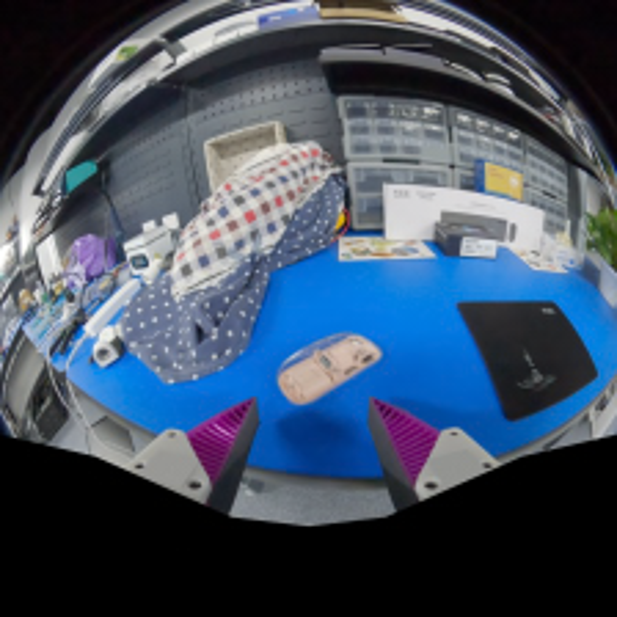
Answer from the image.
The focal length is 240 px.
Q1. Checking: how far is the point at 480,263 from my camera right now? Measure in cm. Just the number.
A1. 42.6

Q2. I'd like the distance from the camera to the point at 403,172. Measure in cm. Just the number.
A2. 51.2

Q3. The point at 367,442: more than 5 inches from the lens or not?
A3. Yes

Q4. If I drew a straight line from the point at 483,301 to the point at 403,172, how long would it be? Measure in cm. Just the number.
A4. 39.5

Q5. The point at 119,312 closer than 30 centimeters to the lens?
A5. No

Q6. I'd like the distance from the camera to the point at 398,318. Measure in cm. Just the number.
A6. 31.3

